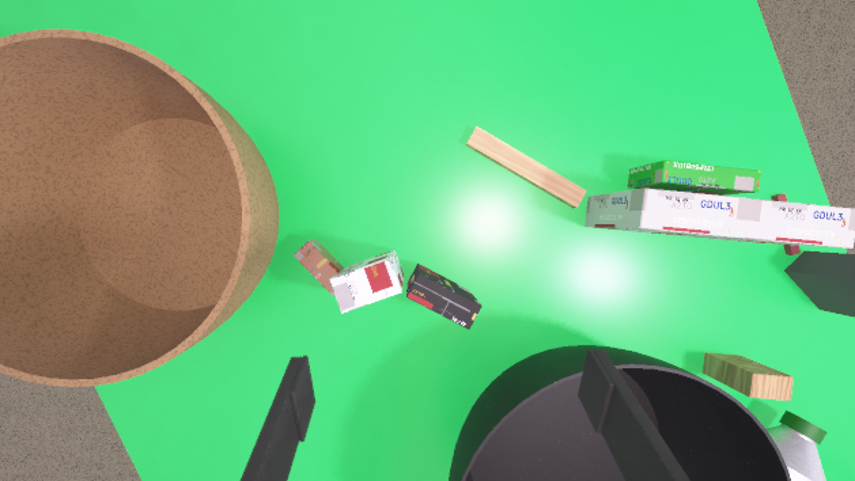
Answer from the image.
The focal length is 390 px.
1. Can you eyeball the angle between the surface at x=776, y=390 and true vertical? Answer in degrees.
90
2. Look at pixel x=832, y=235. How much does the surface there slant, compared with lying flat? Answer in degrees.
0
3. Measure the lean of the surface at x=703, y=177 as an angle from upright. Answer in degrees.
90
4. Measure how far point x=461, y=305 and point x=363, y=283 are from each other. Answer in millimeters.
78
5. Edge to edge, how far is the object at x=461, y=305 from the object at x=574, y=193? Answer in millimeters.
119
